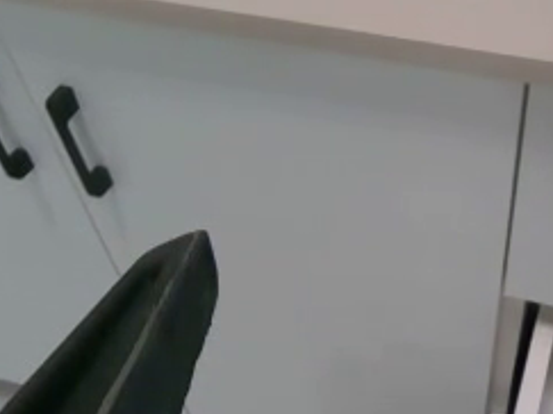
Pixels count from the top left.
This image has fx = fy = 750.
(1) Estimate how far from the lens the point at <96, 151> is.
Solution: approximately 65.9 centimeters
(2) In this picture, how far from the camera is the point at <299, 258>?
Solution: approximately 66.3 centimeters
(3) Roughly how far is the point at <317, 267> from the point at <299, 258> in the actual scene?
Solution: approximately 1.8 centimeters
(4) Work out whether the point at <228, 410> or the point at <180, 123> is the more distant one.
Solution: the point at <228, 410>
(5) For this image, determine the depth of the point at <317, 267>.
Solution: approximately 66.2 centimeters
